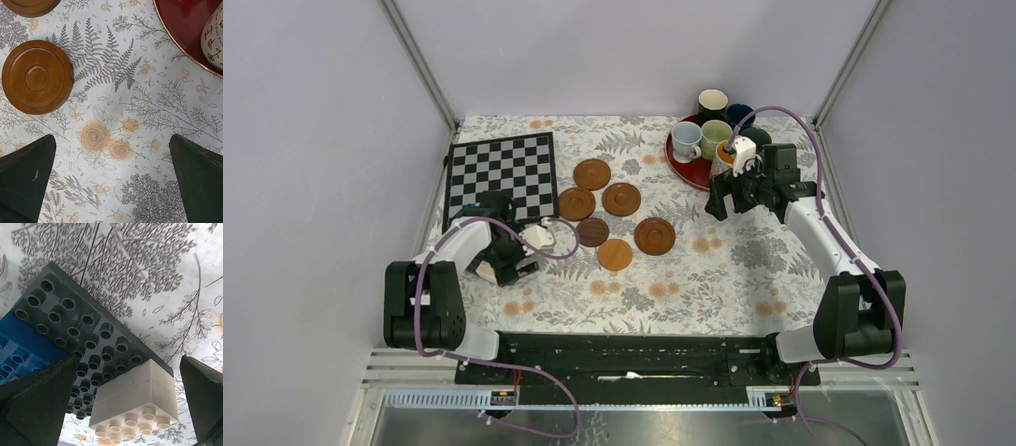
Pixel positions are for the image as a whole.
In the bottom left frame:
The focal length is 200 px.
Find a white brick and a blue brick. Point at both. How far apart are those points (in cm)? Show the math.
White brick: at (137, 392), depth ≈ 13.8 cm
Blue brick: at (12, 346), depth ≈ 13.0 cm
Difference across the image ≈ 8.8 cm
Depth difference = 13.8 - 13.0 = 0.8 cm
Total distance = √(difference across the image² + depth difference²) = √(8.8² + 0.8²) = 8.8 cm
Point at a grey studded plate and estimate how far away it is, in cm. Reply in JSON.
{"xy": [72, 320], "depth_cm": 13.7}
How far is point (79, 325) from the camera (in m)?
0.139
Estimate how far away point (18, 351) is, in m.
0.130
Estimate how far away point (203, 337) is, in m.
0.152
